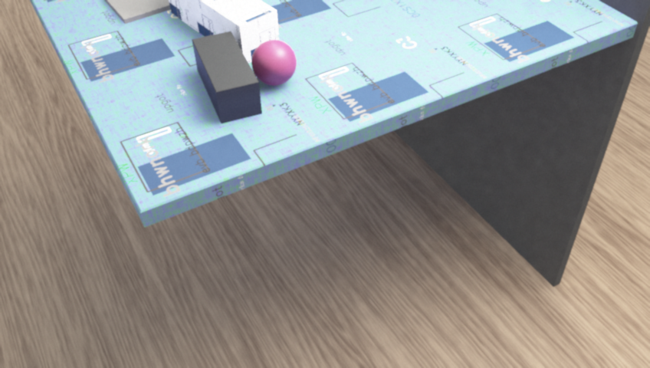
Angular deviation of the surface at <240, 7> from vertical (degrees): 90
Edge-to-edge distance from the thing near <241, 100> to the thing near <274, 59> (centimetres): 0.9
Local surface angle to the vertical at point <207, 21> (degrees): 0
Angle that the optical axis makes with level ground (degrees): 44
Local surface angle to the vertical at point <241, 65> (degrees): 90
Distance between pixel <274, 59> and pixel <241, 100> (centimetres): 8.2
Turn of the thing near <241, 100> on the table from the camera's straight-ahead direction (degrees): 20
